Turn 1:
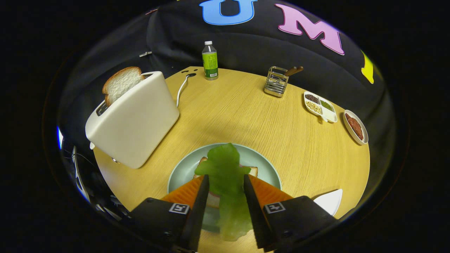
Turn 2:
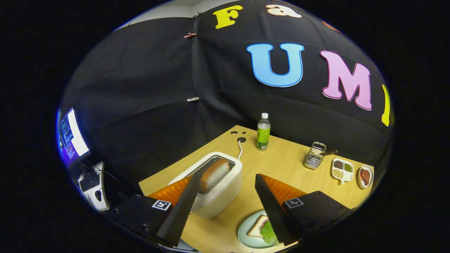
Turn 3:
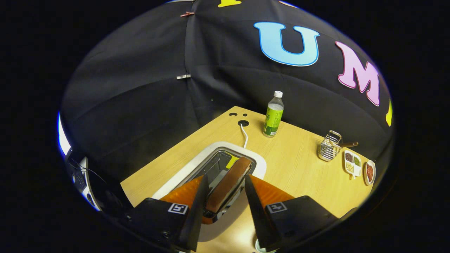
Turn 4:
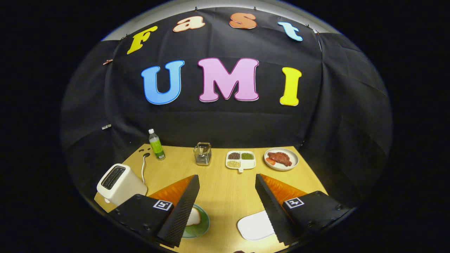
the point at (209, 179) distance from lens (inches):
19.2
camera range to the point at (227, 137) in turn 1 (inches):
11.0
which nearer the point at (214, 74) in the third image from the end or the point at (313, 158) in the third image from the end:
point at (313, 158) in the third image from the end
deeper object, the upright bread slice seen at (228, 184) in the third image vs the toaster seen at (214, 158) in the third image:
toaster
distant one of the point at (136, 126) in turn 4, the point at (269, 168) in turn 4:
point at (136, 126) in turn 4
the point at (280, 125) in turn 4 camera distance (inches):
29.3
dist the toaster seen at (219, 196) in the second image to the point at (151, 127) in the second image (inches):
27.5
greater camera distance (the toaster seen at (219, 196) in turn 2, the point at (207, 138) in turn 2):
point at (207, 138) in turn 2
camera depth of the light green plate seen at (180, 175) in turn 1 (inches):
7.4
